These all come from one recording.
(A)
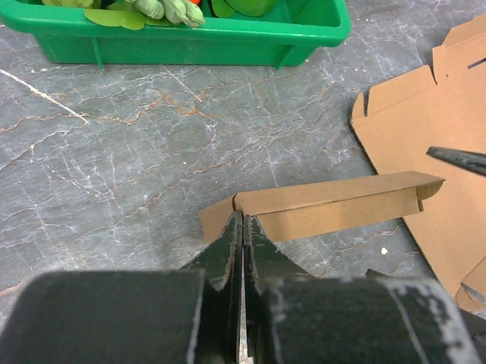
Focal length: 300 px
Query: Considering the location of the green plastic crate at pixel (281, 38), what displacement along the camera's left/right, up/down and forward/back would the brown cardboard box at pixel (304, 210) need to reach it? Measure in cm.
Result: left: 1; up: 12; forward: 6
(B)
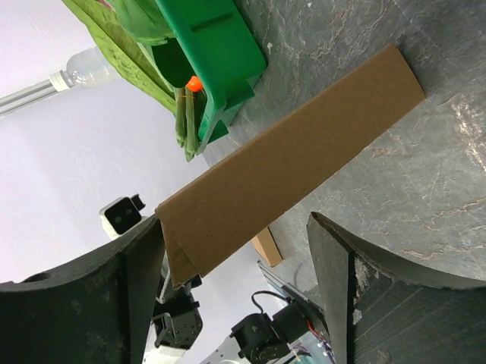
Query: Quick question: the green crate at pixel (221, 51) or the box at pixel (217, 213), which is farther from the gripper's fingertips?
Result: green crate
